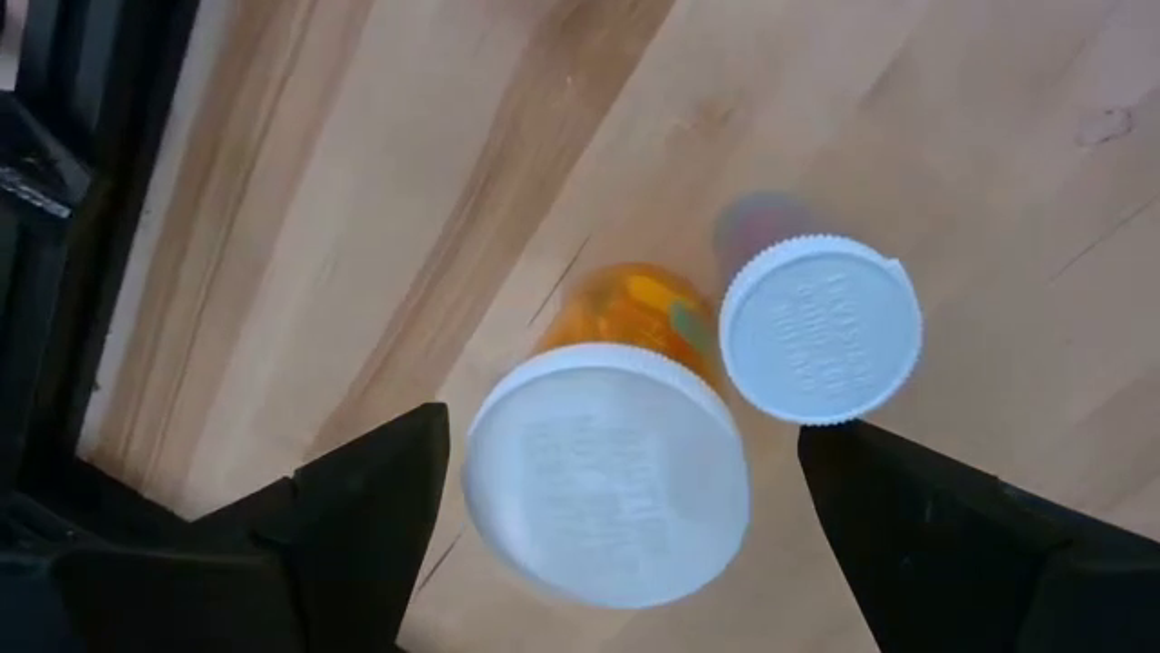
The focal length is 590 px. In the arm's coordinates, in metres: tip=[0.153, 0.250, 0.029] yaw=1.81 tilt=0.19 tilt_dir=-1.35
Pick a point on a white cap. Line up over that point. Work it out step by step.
White cap: at (608, 476)
Going straight down, the gripper lands at: (638, 433)
Offset right in the picture ≈ -0.003 m
Offset up in the picture ≈ 0.001 m
Picture right, in the arm's axes = (cos(yaw), sin(yaw)) = (cos(1.81), sin(1.81)) = (-0.237, 0.972)
Picture up, in the arm's axes = (-sin(yaw), cos(yaw)) = (-0.972, -0.237)
Move = offset right * picture right + offset up * picture up = -0.003 * (-0.237, 0.972) + 0.001 * (-0.972, -0.237) = (0.000, -0.003) m
New position = tip + move = (0.153, 0.250) + (0.000, -0.003) = (0.153, 0.247) m
Length of the move = sqrt(0.000^2 + (-0.003)^2) = 0.003 m
Lined up before the move (within 0.02 m)? 0.003 < 0.02, so yes
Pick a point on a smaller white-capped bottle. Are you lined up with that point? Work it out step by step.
Smaller white-capped bottle: at (820, 331)
Going straight down, the gripper lands at: (638, 433)
Offset right in the picture ≈ 0.025 m
Offset up in the picture ≈ 0.030 m
Picture right, in the arm's axes = (cos(yaw), sin(yaw)) = (cos(1.81), sin(1.81)) = (-0.237, 0.972)
Picture up, in the arm's axes = (-sin(yaw), cos(yaw)) = (-0.972, -0.237)
Move = offset right * picture right + offset up * picture up = 0.025 * (-0.237, 0.972) + 0.030 * (-0.972, -0.237) = (-0.035, 0.017) m
New position = tip + move = (0.153, 0.250) + (-0.035, 0.017) = (0.118, 0.267) m
Length of the move = sqrt((-0.035)^2 + 0.017^2) = 0.039 m
Lined up (within 0.02 m)? 0.039 >= 0.02, so no
